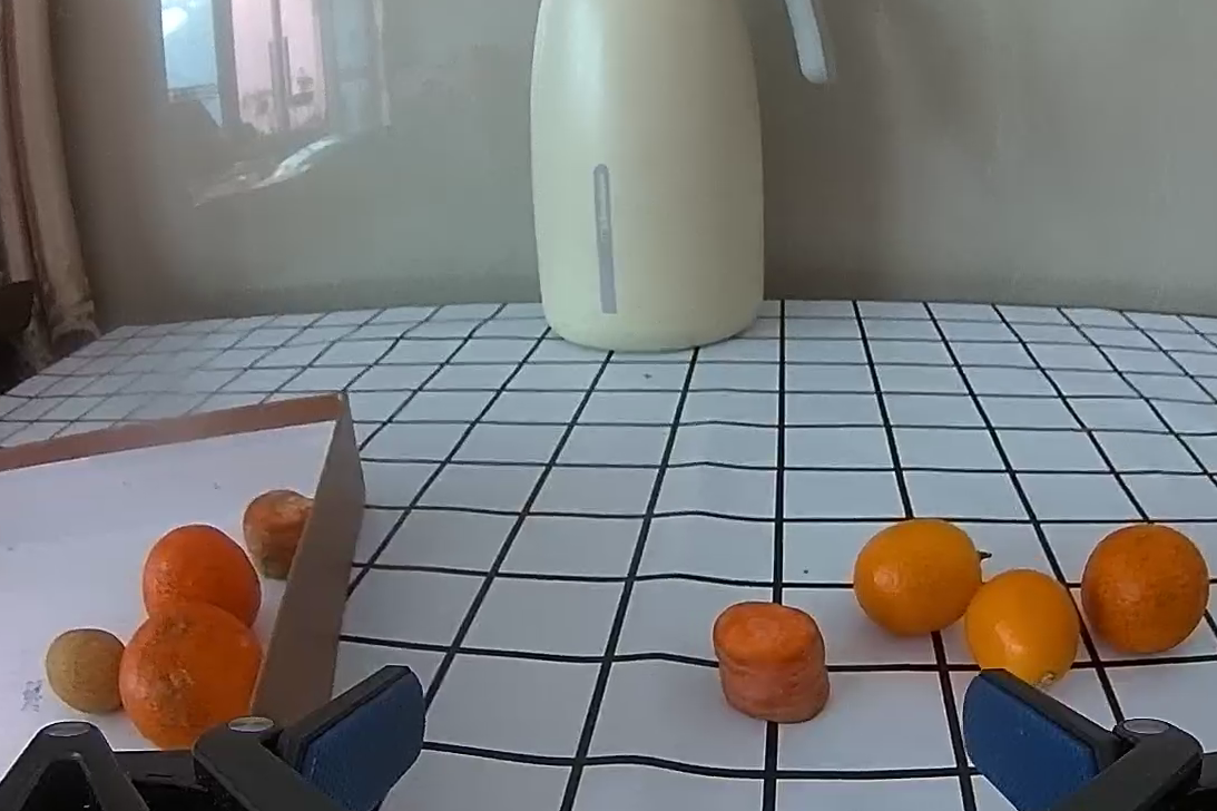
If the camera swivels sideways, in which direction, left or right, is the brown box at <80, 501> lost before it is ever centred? right
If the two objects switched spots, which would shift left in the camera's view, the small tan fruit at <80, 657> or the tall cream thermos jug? the tall cream thermos jug
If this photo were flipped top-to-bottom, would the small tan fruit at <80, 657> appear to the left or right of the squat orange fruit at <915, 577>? left
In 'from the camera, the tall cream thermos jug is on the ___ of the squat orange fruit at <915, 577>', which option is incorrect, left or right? right
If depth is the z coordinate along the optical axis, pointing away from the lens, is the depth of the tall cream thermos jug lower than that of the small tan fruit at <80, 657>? no
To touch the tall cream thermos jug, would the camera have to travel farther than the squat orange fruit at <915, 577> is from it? yes
